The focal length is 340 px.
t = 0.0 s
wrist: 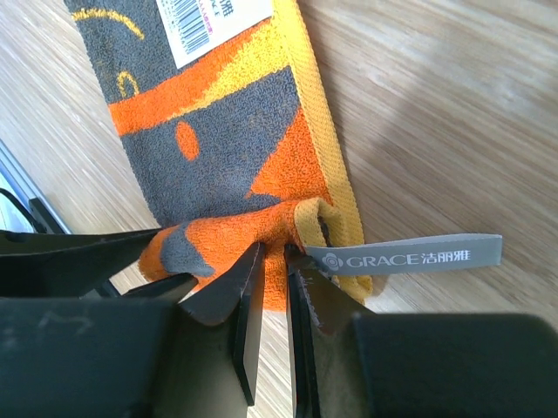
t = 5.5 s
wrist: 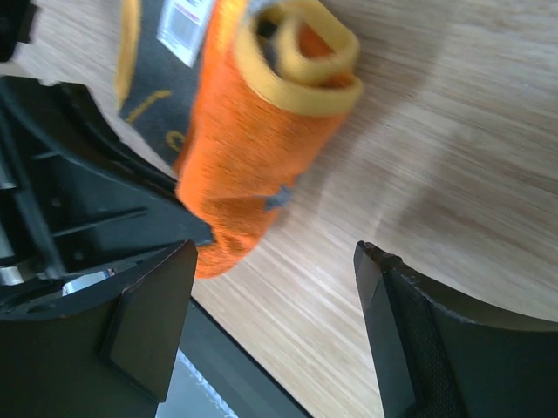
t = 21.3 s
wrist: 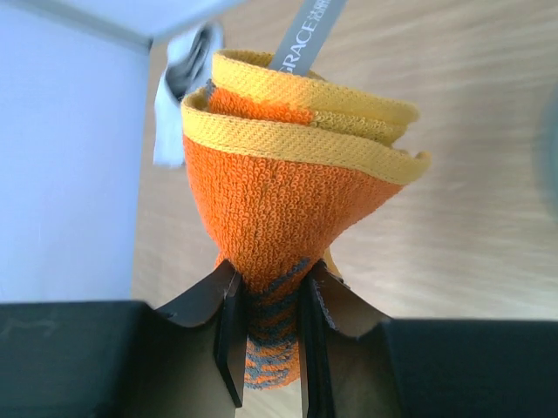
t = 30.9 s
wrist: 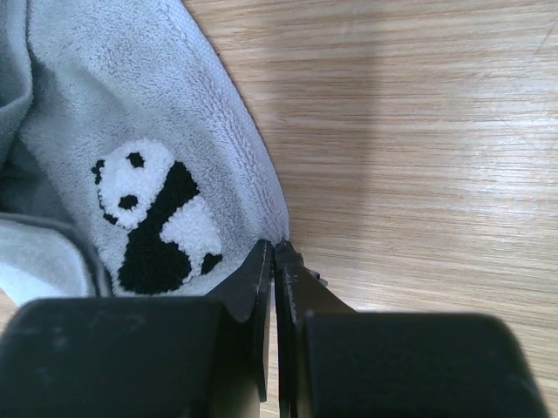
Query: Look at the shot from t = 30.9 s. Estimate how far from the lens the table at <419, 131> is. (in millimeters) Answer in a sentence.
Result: The table at <419, 131> appears at a camera distance of 113 mm.
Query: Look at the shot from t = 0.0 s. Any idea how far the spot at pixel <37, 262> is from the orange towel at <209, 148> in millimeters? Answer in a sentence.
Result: The estimated distance from the orange towel at <209, 148> to the spot at pixel <37, 262> is 98 mm.
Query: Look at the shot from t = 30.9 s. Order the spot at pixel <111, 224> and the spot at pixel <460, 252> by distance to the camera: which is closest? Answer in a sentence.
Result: Between the spot at pixel <111, 224> and the spot at pixel <460, 252>, the one closer to the camera is the spot at pixel <460, 252>.
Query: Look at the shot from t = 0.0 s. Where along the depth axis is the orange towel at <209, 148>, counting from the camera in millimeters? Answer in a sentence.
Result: The estimated depth of the orange towel at <209, 148> from the camera is 165 mm.
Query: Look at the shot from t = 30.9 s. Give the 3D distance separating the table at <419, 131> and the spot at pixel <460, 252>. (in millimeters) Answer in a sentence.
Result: The 3D distance between the table at <419, 131> and the spot at pixel <460, 252> comes to 50 mm.
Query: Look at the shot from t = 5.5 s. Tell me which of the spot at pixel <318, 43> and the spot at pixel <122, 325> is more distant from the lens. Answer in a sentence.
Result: Comparing the spot at pixel <122, 325> and the spot at pixel <318, 43>, the more distant object is the spot at pixel <318, 43>.
